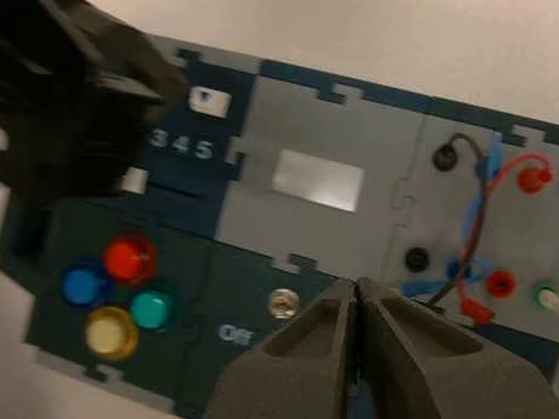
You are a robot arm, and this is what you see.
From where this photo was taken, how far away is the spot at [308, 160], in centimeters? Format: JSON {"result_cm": 29.0}
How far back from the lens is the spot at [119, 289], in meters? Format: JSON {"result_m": 0.322}
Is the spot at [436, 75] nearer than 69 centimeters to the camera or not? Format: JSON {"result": true}
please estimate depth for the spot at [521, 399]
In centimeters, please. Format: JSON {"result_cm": 7.0}
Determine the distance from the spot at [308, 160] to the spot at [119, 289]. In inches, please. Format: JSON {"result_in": 5.5}
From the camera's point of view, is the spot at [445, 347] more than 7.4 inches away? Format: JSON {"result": false}
